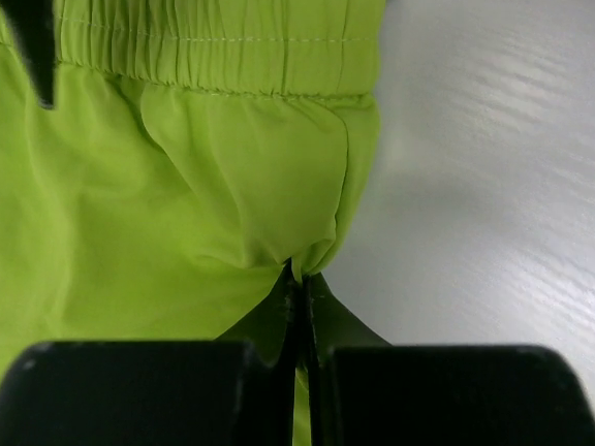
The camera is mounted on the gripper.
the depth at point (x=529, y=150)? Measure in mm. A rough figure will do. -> 124
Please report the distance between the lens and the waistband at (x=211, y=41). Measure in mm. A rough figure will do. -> 142
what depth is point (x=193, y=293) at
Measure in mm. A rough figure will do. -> 159
